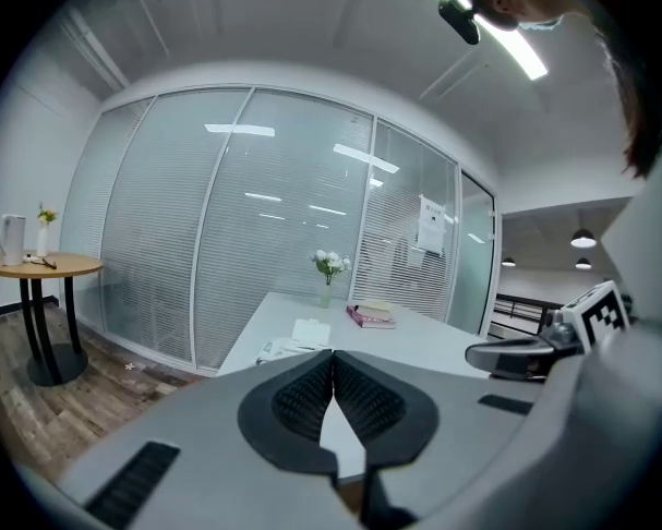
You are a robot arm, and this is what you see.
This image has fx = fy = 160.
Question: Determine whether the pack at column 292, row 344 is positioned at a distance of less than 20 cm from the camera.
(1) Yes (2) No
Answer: 2

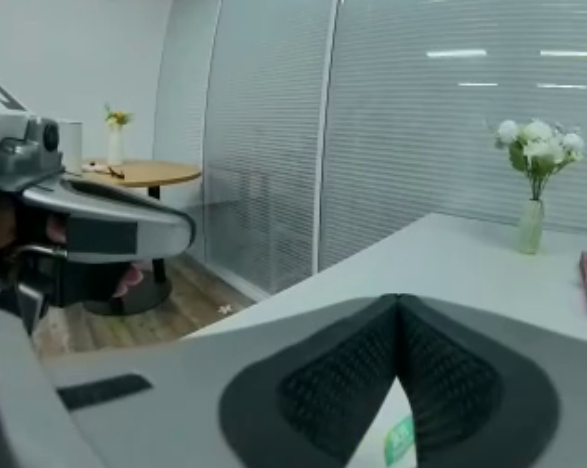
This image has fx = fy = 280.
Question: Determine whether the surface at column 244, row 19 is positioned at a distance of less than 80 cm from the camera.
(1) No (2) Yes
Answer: 1

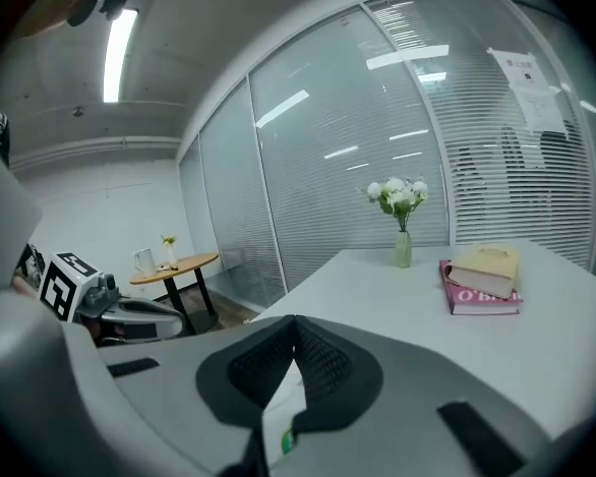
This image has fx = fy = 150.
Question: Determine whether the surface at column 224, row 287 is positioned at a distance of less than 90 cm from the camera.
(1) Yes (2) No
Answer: 2

